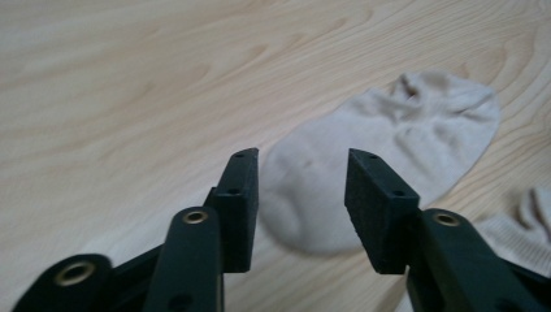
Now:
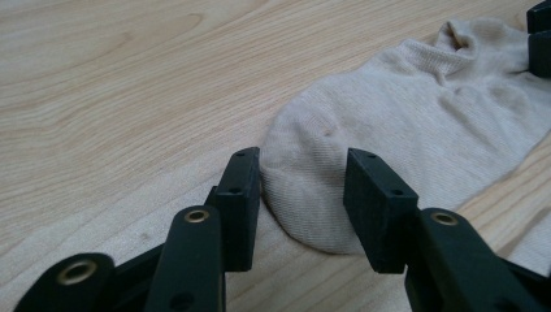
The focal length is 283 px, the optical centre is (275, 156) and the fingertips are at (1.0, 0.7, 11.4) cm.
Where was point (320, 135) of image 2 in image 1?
[302, 167]
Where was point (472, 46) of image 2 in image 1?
[420, 94]
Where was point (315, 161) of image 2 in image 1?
[295, 189]
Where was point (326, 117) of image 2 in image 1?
[307, 153]
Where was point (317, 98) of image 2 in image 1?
[300, 137]
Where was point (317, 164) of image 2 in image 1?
[297, 191]
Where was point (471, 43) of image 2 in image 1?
[420, 92]
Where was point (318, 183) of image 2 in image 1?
[299, 207]
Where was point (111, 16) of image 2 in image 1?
[135, 69]
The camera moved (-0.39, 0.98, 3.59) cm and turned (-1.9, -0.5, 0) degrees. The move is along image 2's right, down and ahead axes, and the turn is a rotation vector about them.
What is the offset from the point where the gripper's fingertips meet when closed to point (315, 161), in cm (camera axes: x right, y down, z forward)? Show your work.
In image 1: (295, 189)
Lens distortion: small
With the camera's turn undone = (295, 189) rotated by (1.9, 0.5, 0) degrees = (297, 180)
Shift in y = 180 − 161 = 19 px
Pixels from centre = 180 − 156 = 24 px
Depth = (focal length × move down − pixels from centre × move ahead) ÷ shift = (283 × 0.98 − 24 × 3.59) ÷ 19 = (277.34 − 86.16) ÷ 19 = 191.18 ÷ 19 = 10.1 cm
Right of the camera = (x − centre x) × depth ÷ focal length = (315 − 275) × 10.1 ÷ 283 = 1.4 cm
Down from the camera = (y − centre y) × depth ÷ focal length = (161 − 156) × 10.1 ÷ 283 = 0.2 cm
Offset = (right, down, depth) − fingertips = (1.4, 0.2, 10.1) − (1.0, 0.7, 11.4) = (0.4, -0.5, -1.3) cm
Between the fingers? yes
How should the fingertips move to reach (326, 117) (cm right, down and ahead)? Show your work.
In image 1: (307, 153)
Lens distortion: small
With the camera's turn undone = (307, 153) rotated by (1.9, 0.5, 0) degrees = (310, 144)
Shift in y = 144 − 117 = 27 px
Pixels from centre = 144 − 156 = -12 px
Depth = (focal length × move down − pixels from centre × move ahead) ÷ shift = (283 × 0.98 − (-12) × 3.59) ÷ 27 = (277.34 − (-43.08)) ÷ 27 = 320.42 ÷ 27 = 11.9 cm
Right of the camera = (x − centre x) × depth ÷ focal length = (326 − 275) × 11.9 ÷ 283 = 2.1 cm
Down from the camera = (y − centre y) × depth ÷ focal length = (117 − 156) × 11.9 ÷ 283 = -1.6 cm
Offset = (right, down, depth) − fingertips = (2.1, -1.6, 11.9) − (1.0, 0.7, 11.4) = (1.1, -2.3, 0.5) cm
Between the fingers? no
